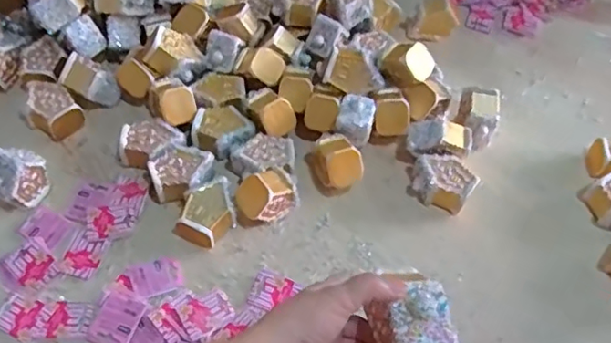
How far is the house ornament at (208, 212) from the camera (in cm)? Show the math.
Opposite edges: (211, 180), (210, 248)
True span ≈ 8.6 cm
Span in pixels = √((211 - 210)² + (248 - 180)²) = 68 px
Focal length ≈ 570 px
Depth = focal length × true span / span in pixels = 570 × 8.6 / 68 = 72.1 cm
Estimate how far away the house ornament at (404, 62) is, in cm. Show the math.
Opposite edges: (381, 64), (435, 64)
True span ≈ 7.8 cm
Span in pixels = 435 - 381 = 54 px
Depth = focal length × true span / span in pixels = 570 × 7.8 / 54 = 82.3 cm
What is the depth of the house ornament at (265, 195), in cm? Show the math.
Opposite edges: (234, 196), (297, 196)
True span ≈ 8.0 cm
Span in pixels = 297 - 234 = 63 px
Depth = focal length × true span / span in pixels = 570 × 8.0 / 63 = 72.4 cm
